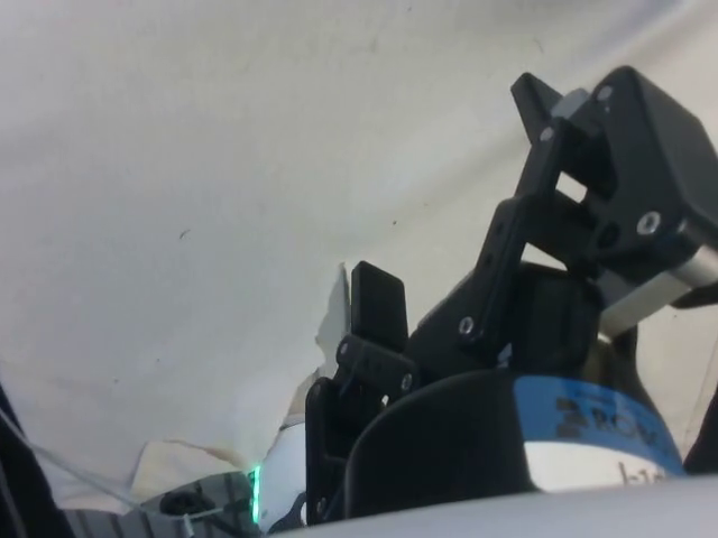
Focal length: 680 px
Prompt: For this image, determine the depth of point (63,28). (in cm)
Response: 52.4

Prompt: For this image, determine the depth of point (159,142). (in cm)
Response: 58.6

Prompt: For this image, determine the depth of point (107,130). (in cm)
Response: 57.7

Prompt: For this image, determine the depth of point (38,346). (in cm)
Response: 72.3

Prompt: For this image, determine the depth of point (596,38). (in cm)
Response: 54.7

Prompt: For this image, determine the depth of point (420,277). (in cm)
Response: 69.0

